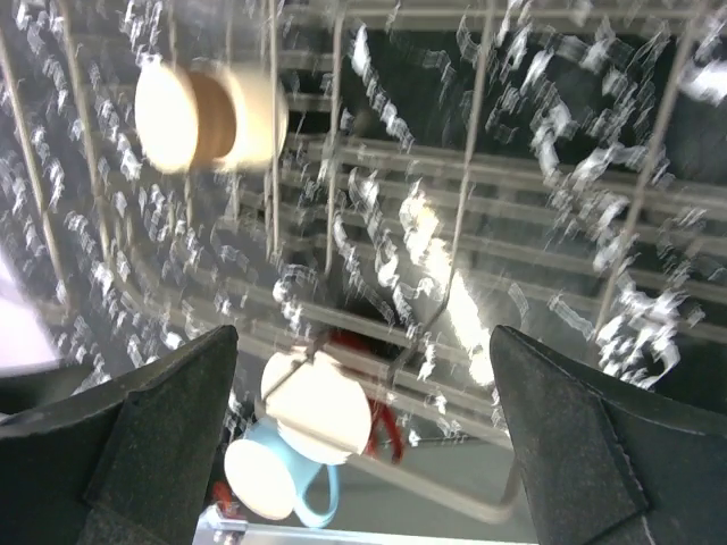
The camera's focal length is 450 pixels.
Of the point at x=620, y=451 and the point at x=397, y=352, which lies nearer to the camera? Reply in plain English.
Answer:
The point at x=620, y=451 is nearer the lens.
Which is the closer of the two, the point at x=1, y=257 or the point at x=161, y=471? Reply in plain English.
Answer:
Going with the point at x=161, y=471.
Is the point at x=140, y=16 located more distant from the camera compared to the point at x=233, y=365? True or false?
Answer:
True.
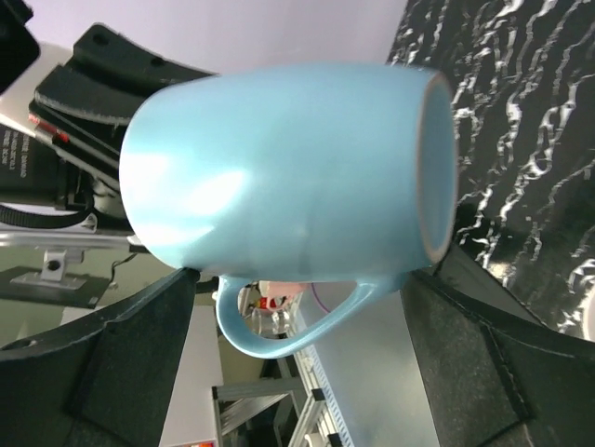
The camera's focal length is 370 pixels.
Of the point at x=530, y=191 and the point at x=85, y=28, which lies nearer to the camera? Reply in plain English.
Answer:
The point at x=530, y=191 is nearer the lens.
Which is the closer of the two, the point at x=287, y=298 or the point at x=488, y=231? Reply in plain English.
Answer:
Going with the point at x=488, y=231.
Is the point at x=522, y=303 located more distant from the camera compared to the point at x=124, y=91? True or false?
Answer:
True.
